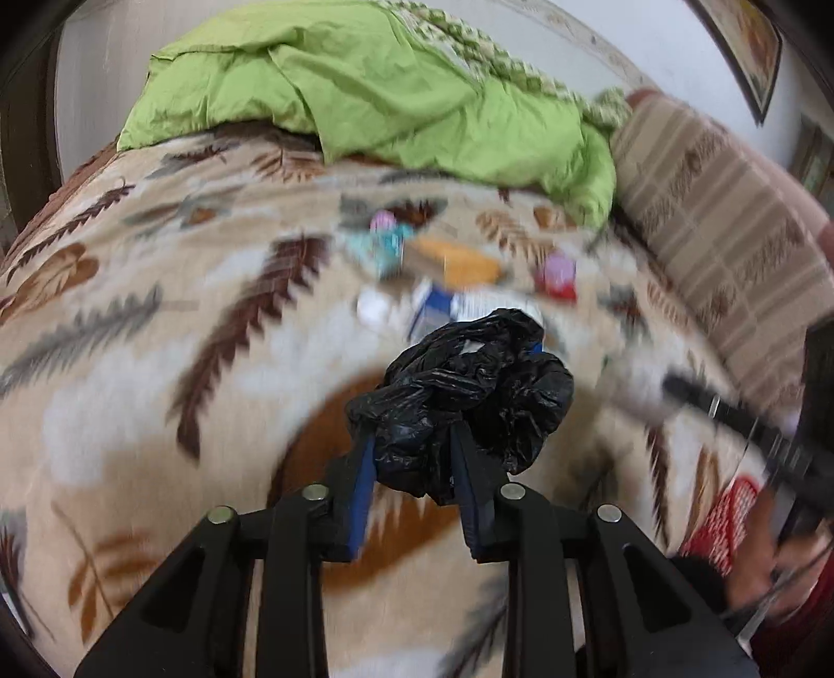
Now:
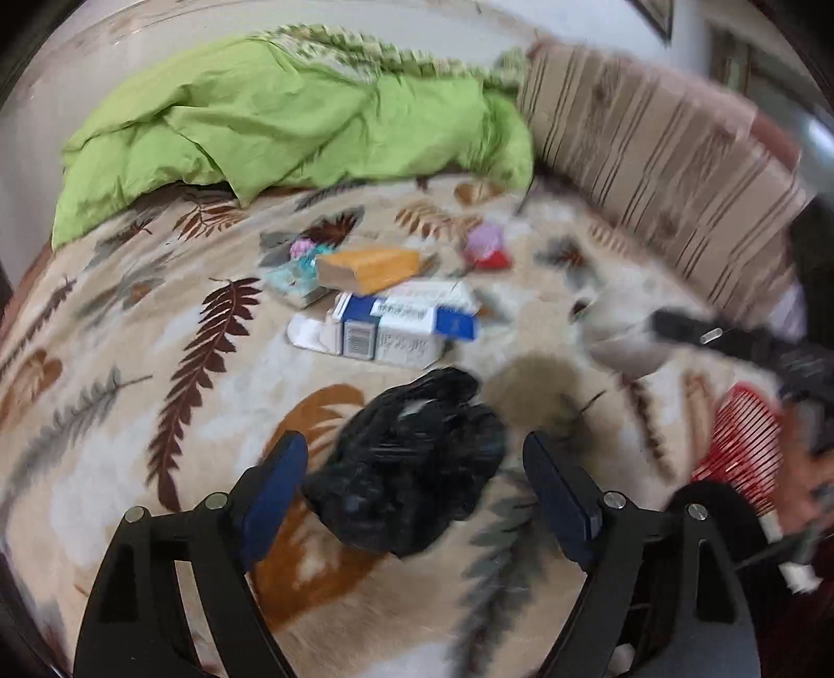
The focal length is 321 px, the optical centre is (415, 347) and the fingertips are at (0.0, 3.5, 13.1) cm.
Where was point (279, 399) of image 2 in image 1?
[335, 371]
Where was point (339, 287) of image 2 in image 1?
[419, 274]
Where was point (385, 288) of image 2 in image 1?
[464, 289]
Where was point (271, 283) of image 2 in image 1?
[348, 248]
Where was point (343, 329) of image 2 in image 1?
[416, 320]
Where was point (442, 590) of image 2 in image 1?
[453, 600]
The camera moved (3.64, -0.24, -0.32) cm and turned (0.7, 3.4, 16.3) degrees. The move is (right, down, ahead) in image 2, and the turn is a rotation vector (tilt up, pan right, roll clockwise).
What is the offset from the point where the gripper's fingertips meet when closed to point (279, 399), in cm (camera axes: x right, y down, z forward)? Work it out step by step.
Match in image 1: (335, 371)
Lens distortion: too large to triangulate
Depth by eye ≈ 20.8 cm
Right of the camera ≈ -9.5 cm
Down from the camera ≈ 3.6 cm
From the fingertips = (right, down, depth) − fingertips = (-9.5, 3.6, 20.8) − (0.0, 3.5, 13.1) = (-9.5, 0.1, 7.7) cm
Between the fingers? no
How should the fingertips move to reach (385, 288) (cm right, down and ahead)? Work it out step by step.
Match in image 1: (464, 289)
Lens distortion: small
Corrected for the turn = (464, 289) rotated by (-0.7, -3.4, -16.3) degrees = (427, 285)
Shift in x = 427 − 385 = 42 px
Pixels from centre = 427 − 415 = 12 px
Depth = (focal length × move right − pixels from centre × move ahead) / shift = (321 × 3.64 − 12 × (-0.32)) / 42 = (1168.44 − (-3.84)) / 42 = 1172.28 / 42 = 27.9 cm
Right of the camera = (x − centre x) × depth / focal length = (385 − 415) × 27.9 / 321 = -2.6 cm
Down from the camera = (y − centre y) × depth / focal length = (288 − 347) × 27.9 / 321 = -5.1 cm
From the fingertips = (right, down, depth) − fingertips = (-2.6, -5.1, 27.9) − (0.0, 3.5, 13.1) = (-2.6, -8.6, 14.8) cm
Between the fingers? no
